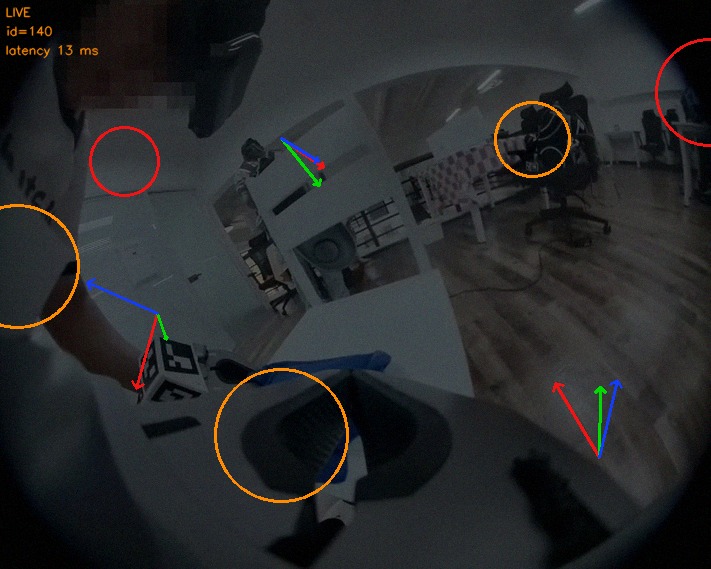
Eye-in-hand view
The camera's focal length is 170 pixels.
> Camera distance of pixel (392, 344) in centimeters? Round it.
25 cm.
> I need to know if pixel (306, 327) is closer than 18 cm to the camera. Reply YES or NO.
NO.
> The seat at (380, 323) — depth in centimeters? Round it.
31 cm.
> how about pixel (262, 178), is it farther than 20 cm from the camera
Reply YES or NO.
YES.
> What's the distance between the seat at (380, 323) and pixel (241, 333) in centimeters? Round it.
247 cm.
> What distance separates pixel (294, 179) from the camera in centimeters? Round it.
37 cm.
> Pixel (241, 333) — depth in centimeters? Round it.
208 cm.
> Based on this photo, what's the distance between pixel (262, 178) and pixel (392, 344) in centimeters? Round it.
50 cm.
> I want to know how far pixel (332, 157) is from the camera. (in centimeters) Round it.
32 cm.
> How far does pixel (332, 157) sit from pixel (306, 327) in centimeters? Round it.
41 cm.
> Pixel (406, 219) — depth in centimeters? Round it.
35 cm.
